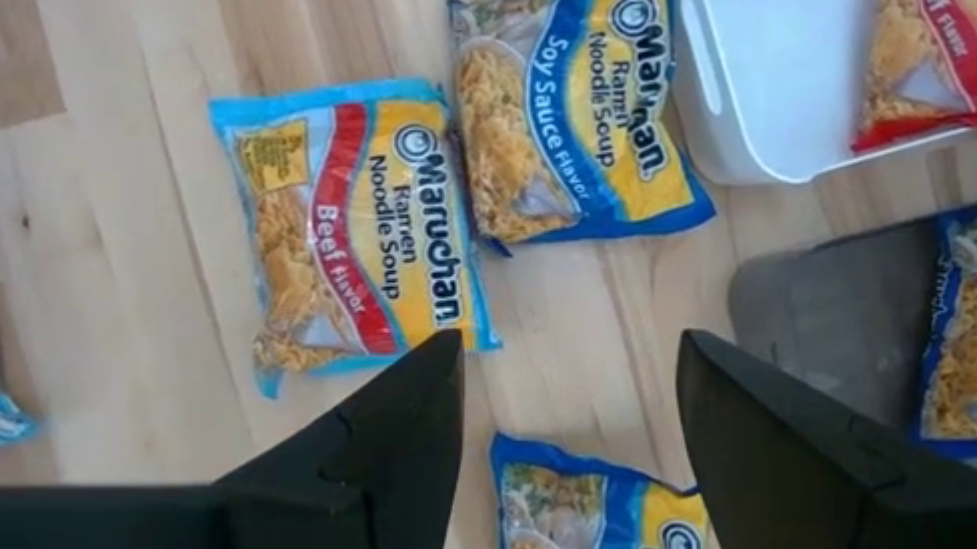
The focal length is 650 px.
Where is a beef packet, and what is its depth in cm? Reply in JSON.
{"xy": [345, 227], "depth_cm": 30.1}
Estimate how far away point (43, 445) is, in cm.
32.0
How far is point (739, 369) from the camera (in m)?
0.087
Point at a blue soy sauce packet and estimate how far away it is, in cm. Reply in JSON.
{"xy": [563, 105], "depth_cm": 30.0}
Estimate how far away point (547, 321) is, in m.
0.346
